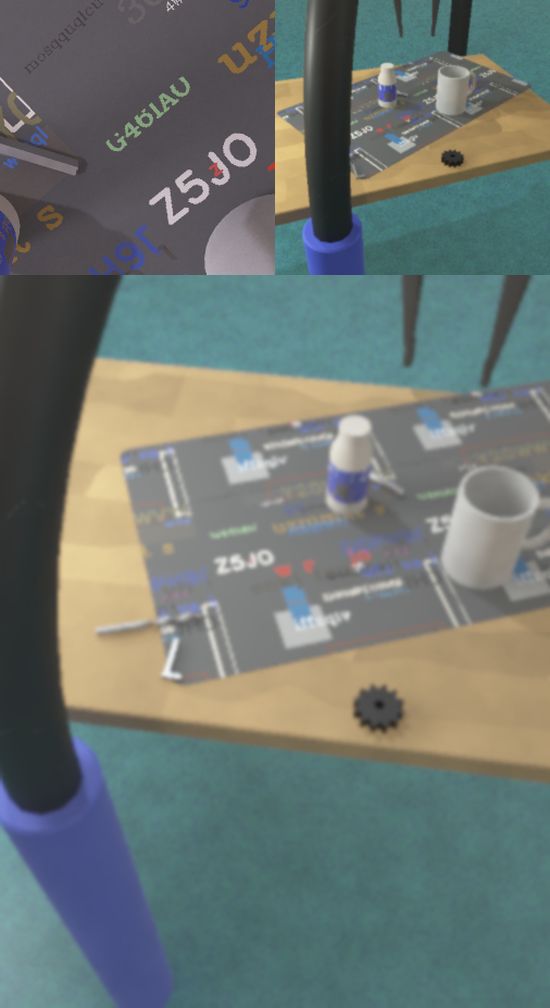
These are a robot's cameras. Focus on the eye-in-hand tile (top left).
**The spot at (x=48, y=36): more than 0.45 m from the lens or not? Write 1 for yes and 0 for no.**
0

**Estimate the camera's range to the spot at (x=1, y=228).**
The camera is 21.8 cm from the spot at (x=1, y=228).

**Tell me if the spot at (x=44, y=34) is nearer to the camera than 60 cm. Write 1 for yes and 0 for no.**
1

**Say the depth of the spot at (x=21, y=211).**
Approximately 24.7 cm.

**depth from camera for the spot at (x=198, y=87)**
The depth is 23.7 cm.

